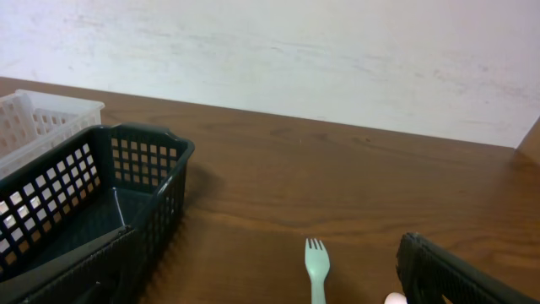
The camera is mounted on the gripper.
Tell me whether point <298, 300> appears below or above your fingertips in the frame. below
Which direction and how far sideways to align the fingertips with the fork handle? right by 1.9 in
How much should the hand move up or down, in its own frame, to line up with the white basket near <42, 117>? down by 1.6 in
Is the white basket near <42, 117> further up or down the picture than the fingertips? up
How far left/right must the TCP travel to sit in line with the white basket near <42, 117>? left by 12.1 in
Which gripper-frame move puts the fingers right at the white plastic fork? right by 2.0 in, down by 6.0 in, forward by 5.5 in
